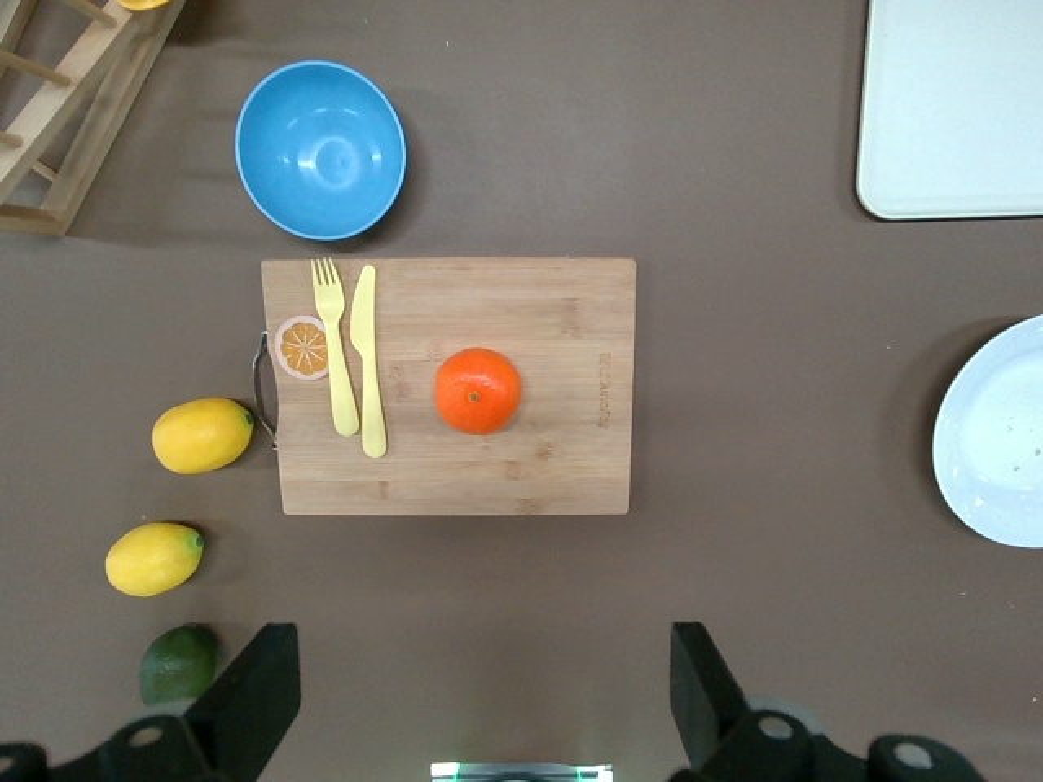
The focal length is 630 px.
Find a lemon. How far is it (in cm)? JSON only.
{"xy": [157, 554], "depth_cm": 55.8}
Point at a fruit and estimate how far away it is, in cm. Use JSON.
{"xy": [201, 435], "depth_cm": 53.7}
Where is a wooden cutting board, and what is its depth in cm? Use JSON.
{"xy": [556, 316], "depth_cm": 56.1}
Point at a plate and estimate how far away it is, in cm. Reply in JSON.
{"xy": [990, 416], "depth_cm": 58.8}
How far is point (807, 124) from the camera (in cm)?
54.0
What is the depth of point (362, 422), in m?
0.576
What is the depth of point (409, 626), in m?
0.633
